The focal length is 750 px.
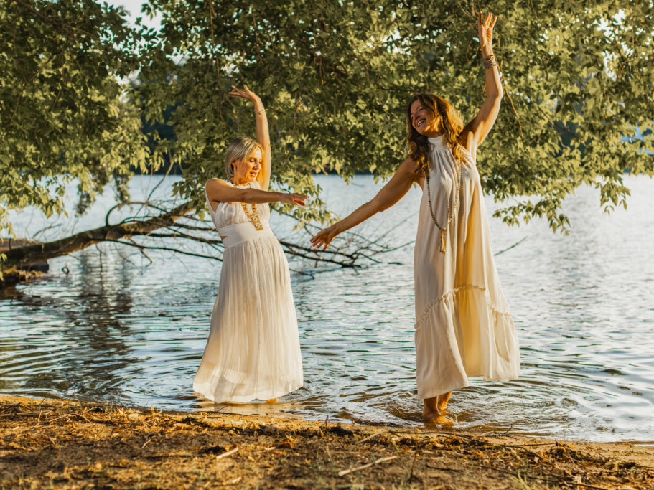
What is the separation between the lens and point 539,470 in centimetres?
423

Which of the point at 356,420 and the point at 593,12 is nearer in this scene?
the point at 356,420

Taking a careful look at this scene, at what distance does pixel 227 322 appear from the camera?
266 inches

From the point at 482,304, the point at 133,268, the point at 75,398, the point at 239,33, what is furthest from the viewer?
the point at 133,268

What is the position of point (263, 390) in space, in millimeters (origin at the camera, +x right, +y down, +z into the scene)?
(-574, 1323, 6757)

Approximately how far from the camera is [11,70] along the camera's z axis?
10.8 metres

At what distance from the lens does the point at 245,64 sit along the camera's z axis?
405 inches

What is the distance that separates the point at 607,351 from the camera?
993 cm

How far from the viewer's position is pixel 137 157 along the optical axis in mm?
16093

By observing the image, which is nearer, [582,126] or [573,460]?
[573,460]

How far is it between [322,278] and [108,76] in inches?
391

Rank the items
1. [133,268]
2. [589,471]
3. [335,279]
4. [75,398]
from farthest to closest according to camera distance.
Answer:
[133,268], [335,279], [75,398], [589,471]

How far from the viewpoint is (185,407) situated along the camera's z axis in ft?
22.4

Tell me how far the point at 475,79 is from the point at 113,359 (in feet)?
22.4

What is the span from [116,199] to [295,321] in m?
13.2

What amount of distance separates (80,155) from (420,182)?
37.2ft

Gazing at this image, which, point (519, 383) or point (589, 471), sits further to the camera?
point (519, 383)

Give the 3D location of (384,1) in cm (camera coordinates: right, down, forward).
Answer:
(74, -313, 958)

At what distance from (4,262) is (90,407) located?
46.9 feet

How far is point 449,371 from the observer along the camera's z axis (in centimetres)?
573

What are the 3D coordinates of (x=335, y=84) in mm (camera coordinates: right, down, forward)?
(120, -2248, 10417)

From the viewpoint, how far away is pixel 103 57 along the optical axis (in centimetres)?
977

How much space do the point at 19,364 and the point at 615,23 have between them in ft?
28.9
